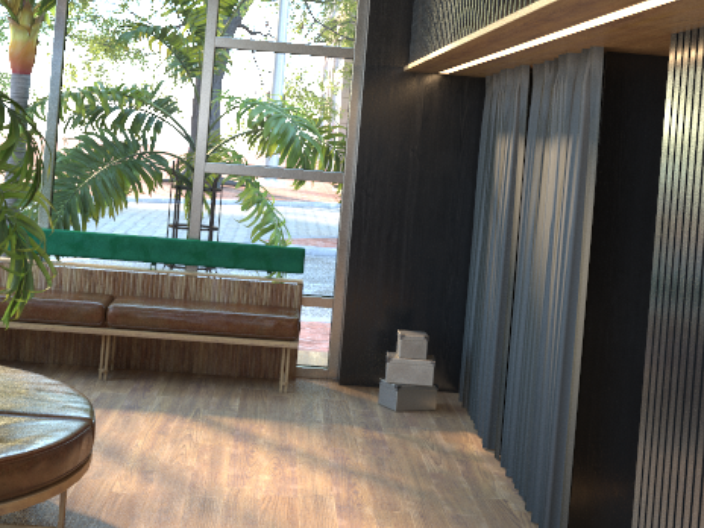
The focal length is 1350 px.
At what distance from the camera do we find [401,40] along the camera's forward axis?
849 centimetres

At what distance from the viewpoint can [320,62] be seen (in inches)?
343

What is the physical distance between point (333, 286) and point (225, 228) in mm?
797

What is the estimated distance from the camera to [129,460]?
642 centimetres

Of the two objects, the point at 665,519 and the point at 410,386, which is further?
the point at 410,386

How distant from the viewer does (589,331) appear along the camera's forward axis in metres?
5.58

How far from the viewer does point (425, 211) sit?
861 cm

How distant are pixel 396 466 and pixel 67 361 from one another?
2819mm

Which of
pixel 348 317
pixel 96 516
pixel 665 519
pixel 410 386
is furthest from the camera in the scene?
pixel 348 317

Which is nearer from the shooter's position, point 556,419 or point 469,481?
point 556,419

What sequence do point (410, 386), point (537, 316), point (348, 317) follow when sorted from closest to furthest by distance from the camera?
point (537, 316) → point (410, 386) → point (348, 317)

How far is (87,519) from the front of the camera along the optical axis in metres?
5.46

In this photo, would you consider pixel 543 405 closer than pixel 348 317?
Yes

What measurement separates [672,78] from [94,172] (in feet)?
16.6

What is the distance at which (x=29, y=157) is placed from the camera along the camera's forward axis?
16.9ft

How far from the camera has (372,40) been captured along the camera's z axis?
8483mm

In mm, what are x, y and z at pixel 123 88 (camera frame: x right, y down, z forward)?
(-1482, -1134, 8660)

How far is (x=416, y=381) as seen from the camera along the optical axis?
26.4 ft

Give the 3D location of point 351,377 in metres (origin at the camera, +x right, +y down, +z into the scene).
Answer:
(0.00, 0.71, 8.69)

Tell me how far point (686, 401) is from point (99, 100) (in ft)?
17.9

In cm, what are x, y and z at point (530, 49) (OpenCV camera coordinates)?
(76, -92, 571)

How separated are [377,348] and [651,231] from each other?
3.38 meters

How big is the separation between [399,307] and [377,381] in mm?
494
